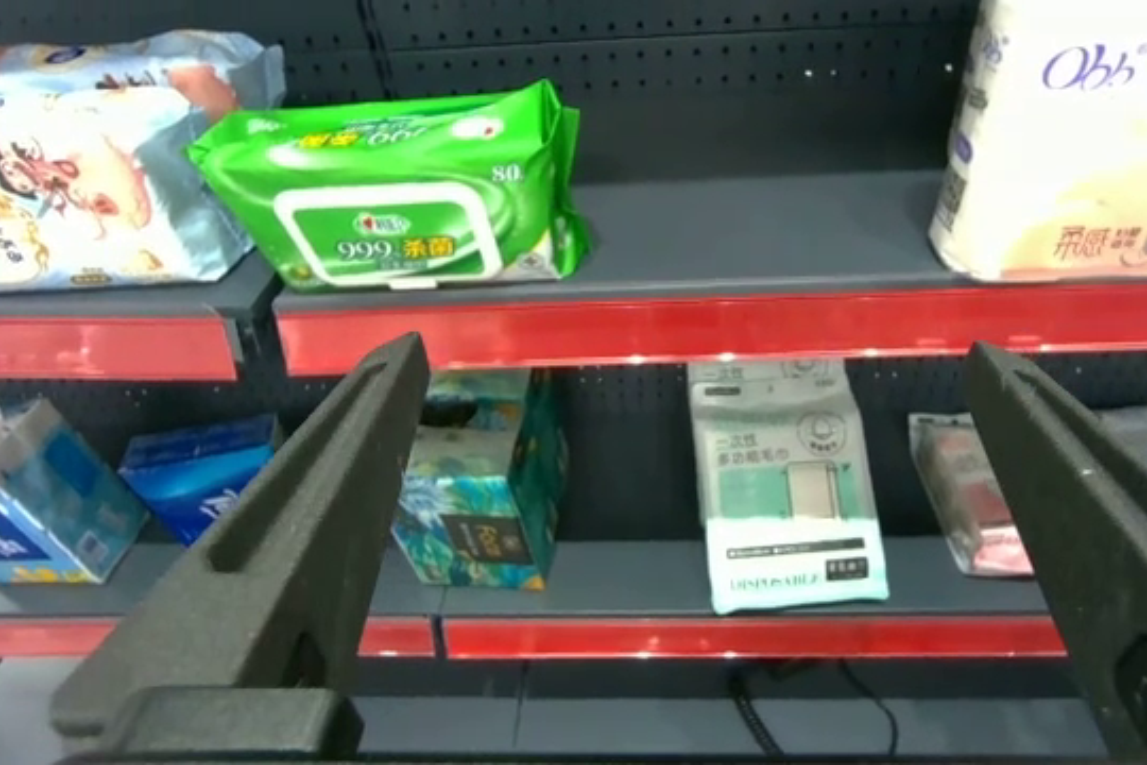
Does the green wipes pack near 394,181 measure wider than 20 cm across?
No
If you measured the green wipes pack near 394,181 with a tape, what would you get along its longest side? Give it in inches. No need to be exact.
Around 7 in, longest side.
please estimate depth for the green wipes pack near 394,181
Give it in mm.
About 366 mm.
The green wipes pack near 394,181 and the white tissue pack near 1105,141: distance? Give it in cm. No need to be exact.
I get 36 cm.
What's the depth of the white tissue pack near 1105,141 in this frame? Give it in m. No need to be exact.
Roughly 0.36 m.
